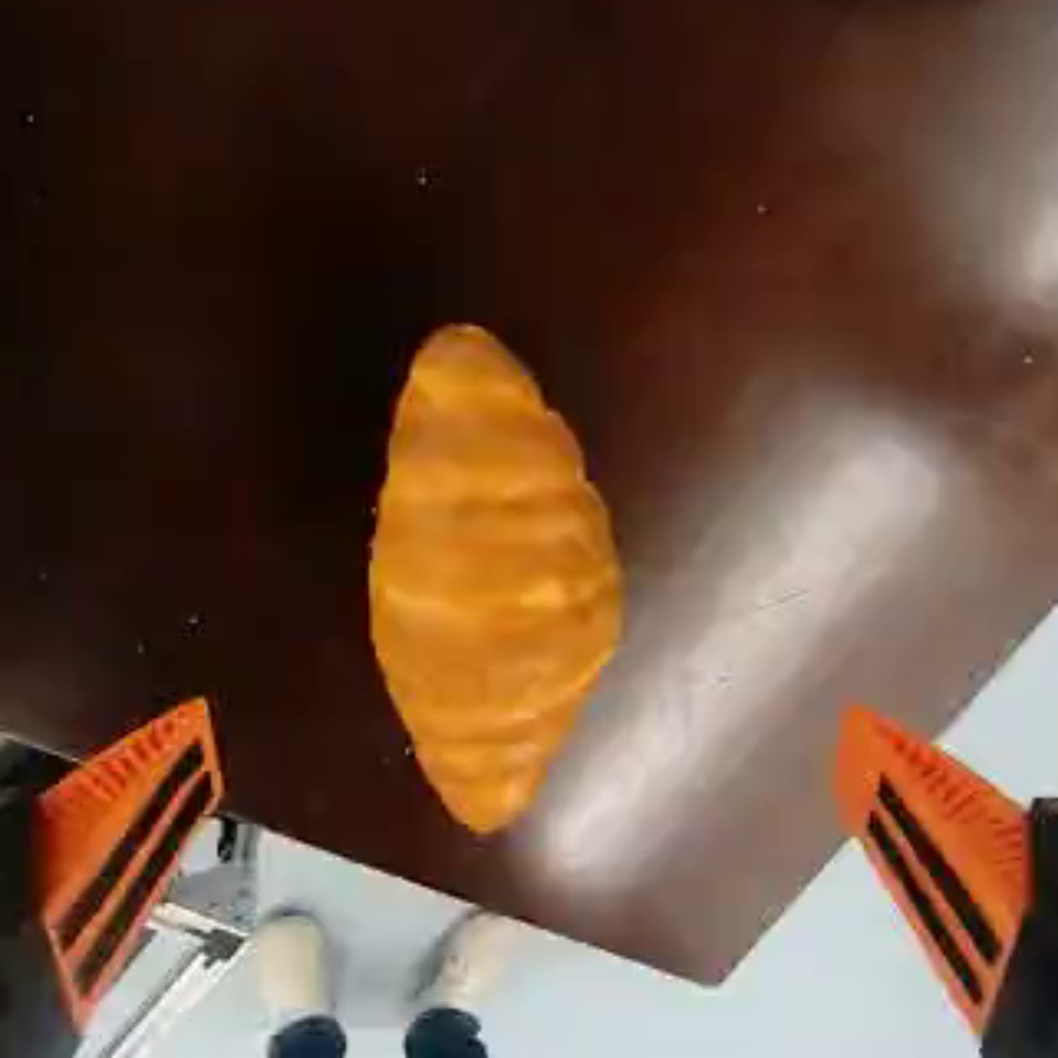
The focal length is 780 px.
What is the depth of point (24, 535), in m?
0.201
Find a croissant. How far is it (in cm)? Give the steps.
Position in the image: (499, 598)
Edge pixels: (370, 580), (621, 580)
Apparent span = 621 - 370 = 251 px
True span ≈ 6.4 cm
Distance = focal length * true span / apparent span = 780 * 6.4 / 251 = 19.9 cm
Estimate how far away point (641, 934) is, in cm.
30.0
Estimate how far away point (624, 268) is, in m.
0.205
